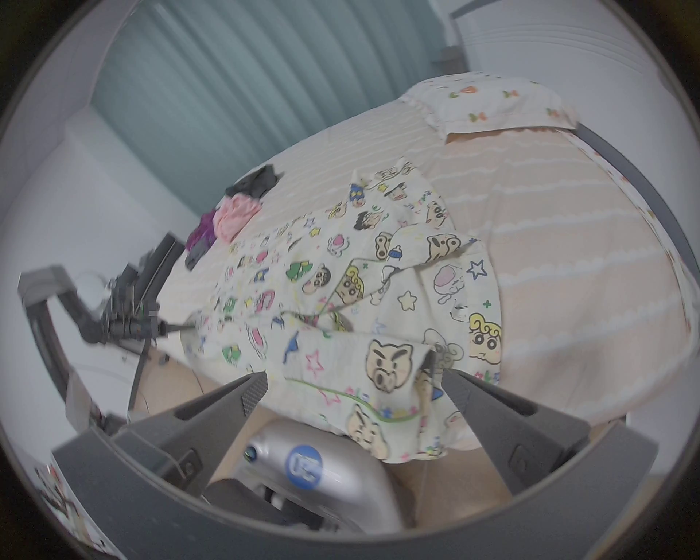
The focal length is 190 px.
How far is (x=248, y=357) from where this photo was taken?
0.844ft

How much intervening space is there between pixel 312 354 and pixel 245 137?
77.36 inches

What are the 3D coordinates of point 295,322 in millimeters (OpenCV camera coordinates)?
(-67, 52, 225)

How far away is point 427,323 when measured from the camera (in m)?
0.181

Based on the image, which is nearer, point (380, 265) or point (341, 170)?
point (380, 265)

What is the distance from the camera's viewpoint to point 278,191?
0.634 m

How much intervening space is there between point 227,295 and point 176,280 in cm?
68.9

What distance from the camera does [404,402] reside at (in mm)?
116

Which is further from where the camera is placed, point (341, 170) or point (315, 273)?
point (341, 170)

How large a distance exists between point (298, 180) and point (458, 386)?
2.318 feet

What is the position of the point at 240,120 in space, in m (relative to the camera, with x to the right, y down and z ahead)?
(-0.931, -1.366, 1.164)

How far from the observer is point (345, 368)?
0.160 metres

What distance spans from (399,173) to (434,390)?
37.5cm

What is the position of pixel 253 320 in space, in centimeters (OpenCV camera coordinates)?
(-15.5, 6.4, 27.9)

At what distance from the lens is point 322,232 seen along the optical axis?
34.9cm

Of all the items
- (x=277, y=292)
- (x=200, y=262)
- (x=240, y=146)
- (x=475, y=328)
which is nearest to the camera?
(x=475, y=328)

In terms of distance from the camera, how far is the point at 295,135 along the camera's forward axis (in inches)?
51.30

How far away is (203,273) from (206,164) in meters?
1.825

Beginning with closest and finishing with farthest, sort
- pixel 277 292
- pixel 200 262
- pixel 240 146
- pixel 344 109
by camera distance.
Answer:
1. pixel 277 292
2. pixel 200 262
3. pixel 344 109
4. pixel 240 146

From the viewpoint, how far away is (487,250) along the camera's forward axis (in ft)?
0.652

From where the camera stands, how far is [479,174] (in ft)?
0.871

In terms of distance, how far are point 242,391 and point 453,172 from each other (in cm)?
41.1

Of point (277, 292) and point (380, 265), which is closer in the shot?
point (380, 265)
